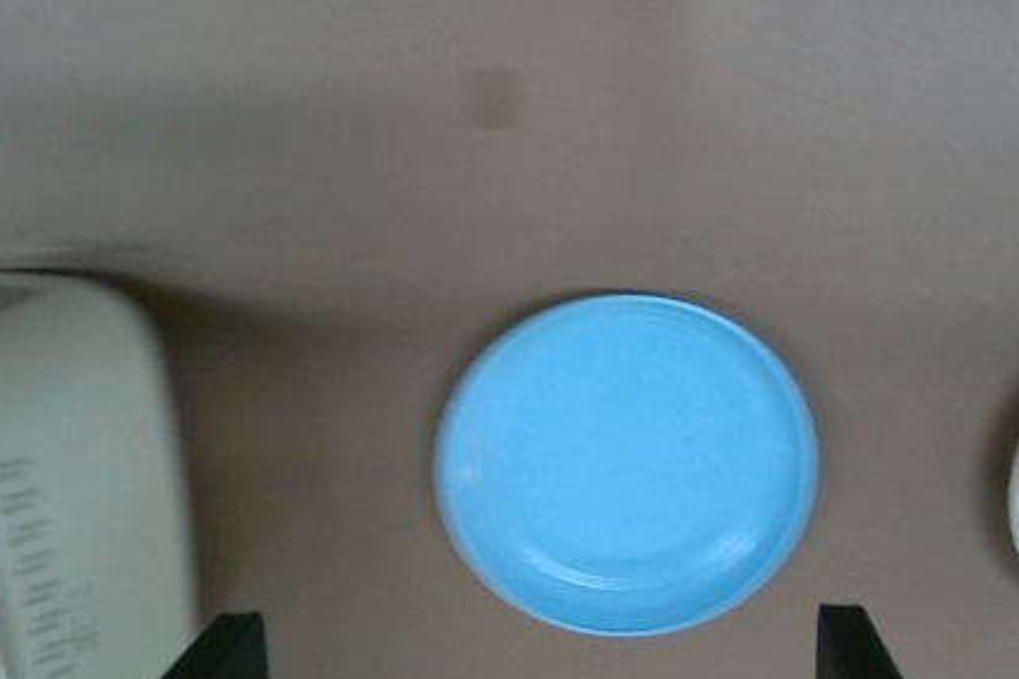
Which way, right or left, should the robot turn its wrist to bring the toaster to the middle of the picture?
Left
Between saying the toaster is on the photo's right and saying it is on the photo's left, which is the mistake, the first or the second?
The first
